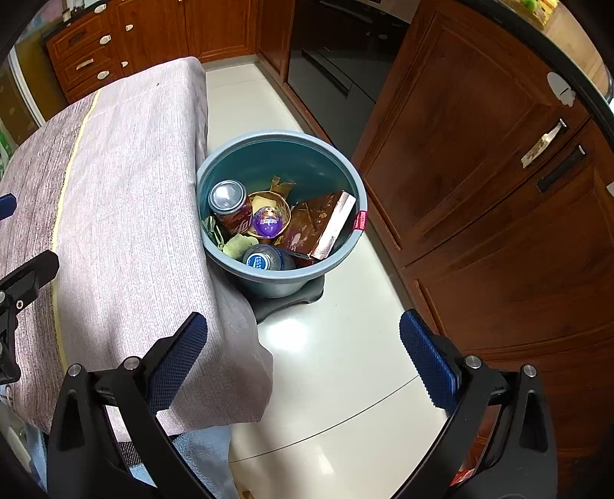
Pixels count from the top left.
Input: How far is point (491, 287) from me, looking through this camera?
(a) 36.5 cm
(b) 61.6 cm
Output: a
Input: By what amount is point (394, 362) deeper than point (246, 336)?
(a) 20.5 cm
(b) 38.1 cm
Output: b
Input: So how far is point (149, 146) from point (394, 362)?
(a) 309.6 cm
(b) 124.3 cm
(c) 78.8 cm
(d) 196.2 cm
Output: c
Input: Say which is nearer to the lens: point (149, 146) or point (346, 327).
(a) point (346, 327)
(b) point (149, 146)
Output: b
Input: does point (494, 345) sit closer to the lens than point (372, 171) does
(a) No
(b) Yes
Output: b
